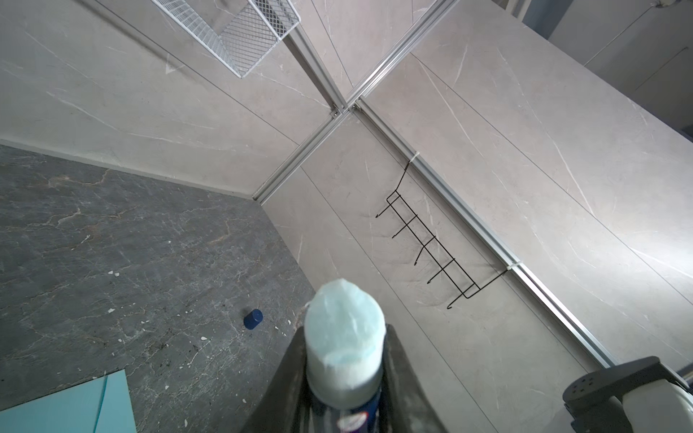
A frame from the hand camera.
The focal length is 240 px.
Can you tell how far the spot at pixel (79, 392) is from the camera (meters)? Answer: 0.238
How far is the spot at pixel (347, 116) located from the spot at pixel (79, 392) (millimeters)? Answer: 788
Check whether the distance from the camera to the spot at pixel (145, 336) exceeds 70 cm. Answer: nope
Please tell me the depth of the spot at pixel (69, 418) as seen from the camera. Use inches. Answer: 8.8
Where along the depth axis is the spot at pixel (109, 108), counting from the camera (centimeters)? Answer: 40.7
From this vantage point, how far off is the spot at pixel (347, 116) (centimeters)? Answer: 82.4
